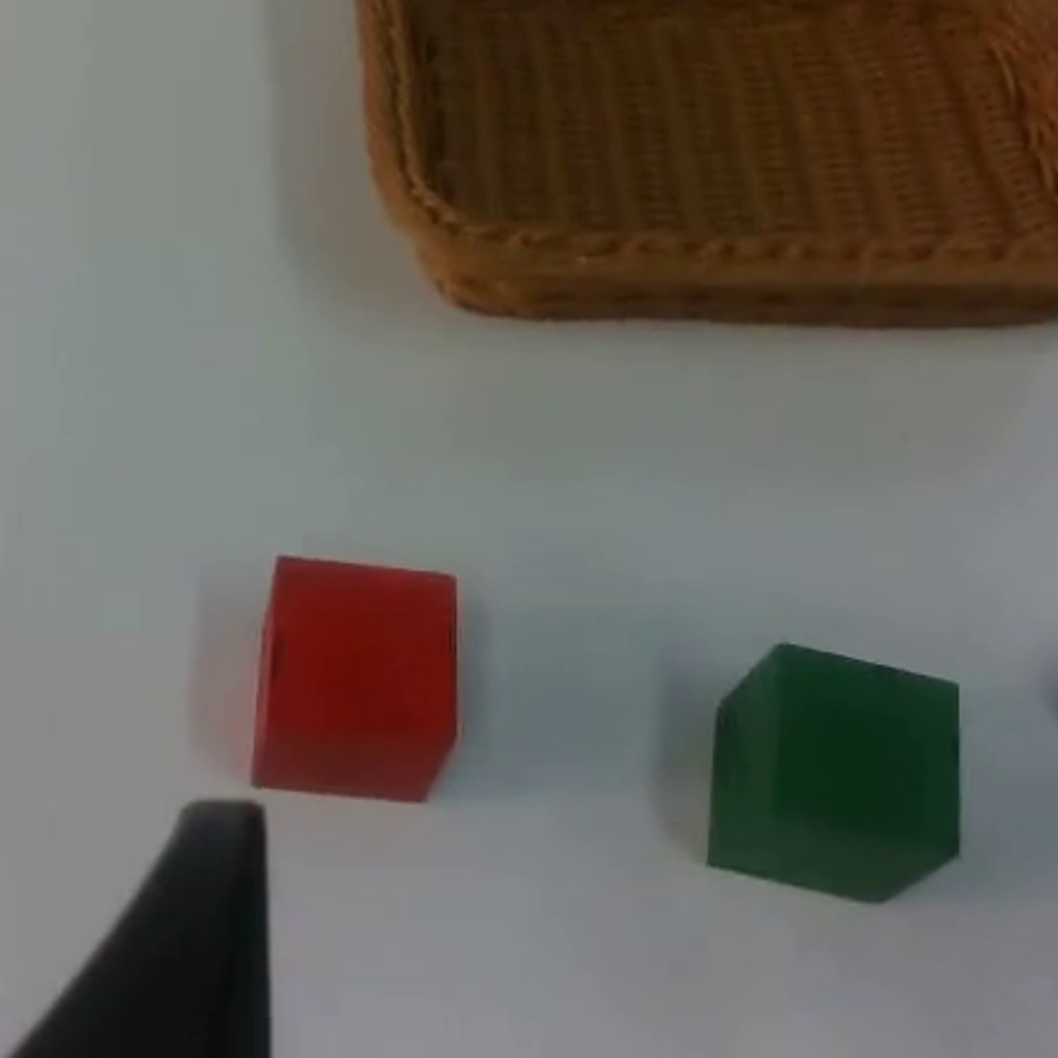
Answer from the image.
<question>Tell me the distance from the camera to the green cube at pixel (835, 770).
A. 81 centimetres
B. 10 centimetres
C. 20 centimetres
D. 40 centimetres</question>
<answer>D.</answer>
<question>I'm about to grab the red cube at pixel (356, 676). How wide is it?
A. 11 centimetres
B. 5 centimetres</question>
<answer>B.</answer>
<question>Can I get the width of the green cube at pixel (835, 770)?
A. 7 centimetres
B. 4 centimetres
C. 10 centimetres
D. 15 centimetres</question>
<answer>A.</answer>
